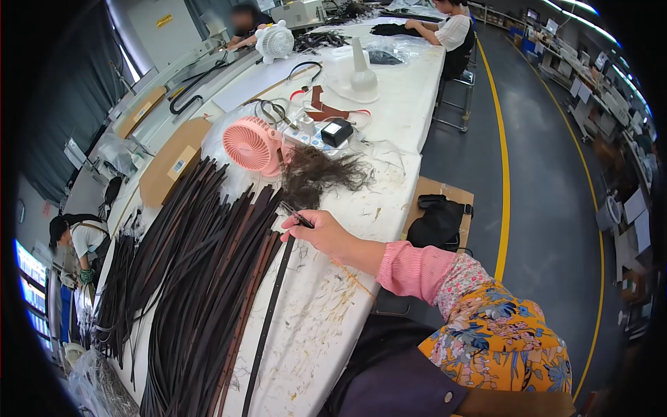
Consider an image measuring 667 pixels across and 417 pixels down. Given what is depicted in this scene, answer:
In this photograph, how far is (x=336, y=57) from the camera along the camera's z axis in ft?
1.893

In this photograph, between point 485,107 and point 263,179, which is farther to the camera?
point 485,107

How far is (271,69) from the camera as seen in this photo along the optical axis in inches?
40.16

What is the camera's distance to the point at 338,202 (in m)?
0.486

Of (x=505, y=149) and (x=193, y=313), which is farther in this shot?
(x=505, y=149)

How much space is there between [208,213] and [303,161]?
0.989 ft

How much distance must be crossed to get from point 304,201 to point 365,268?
229 mm

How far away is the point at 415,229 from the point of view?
2.161 ft

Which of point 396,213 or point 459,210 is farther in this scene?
point 459,210

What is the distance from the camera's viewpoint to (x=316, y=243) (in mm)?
341

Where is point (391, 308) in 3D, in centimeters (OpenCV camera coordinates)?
(26.1, 50.3, 107.1)

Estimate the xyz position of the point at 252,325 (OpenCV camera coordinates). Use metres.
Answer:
(-0.192, 0.231, 0.378)

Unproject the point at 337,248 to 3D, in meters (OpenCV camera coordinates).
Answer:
(-0.009, 0.050, 0.337)

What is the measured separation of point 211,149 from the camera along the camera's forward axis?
60.5cm

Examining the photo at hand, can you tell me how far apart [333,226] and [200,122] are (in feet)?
2.651

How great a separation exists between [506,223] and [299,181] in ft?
4.486

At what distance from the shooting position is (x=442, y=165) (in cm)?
140.1

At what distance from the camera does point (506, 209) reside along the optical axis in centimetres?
118.0

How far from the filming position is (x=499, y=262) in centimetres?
103.3

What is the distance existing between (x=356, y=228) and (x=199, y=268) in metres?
0.401

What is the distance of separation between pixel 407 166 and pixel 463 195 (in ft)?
1.318

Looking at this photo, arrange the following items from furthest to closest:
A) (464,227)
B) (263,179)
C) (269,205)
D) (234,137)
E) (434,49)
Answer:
(434,49) → (464,227) → (263,179) → (269,205) → (234,137)

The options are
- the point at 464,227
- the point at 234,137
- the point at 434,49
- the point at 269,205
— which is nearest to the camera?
the point at 234,137
